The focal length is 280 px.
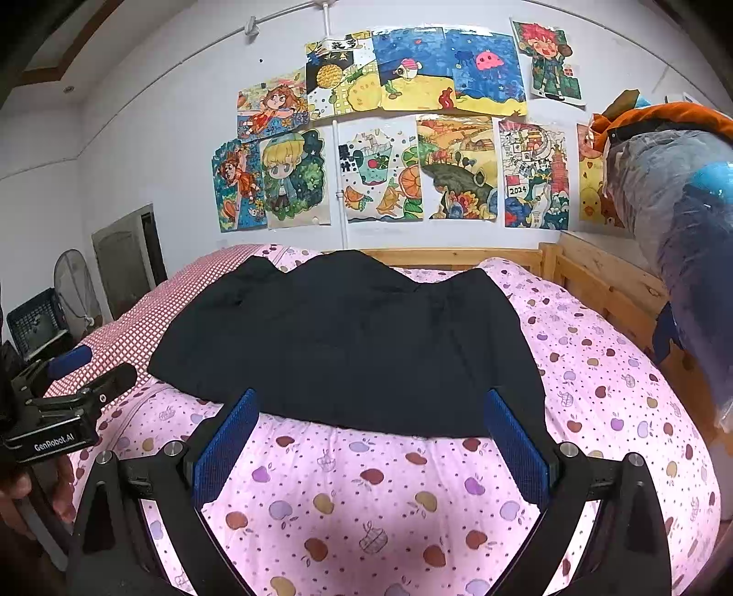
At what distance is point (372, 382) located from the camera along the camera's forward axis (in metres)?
0.267

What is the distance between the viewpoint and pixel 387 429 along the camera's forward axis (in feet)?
0.867

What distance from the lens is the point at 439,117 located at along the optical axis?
2.411 ft

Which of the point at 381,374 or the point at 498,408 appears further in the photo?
the point at 381,374

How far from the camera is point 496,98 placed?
2.159ft

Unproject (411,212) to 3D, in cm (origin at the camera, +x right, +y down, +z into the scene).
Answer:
(14.1, -32.4, 88.9)

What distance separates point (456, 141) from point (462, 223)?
27.7cm

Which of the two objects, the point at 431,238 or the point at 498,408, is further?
the point at 431,238

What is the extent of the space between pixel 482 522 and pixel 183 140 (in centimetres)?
150.6

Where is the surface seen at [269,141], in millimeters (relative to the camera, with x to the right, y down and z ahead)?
(-364, -620, 858)

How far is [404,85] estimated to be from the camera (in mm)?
701

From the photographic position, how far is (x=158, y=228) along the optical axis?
1.117 m

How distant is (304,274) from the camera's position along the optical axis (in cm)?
39.5

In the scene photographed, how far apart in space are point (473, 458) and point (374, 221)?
0.827 m

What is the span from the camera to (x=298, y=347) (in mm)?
291

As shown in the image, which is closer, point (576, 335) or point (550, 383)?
point (550, 383)

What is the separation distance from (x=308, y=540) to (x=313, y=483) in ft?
0.188
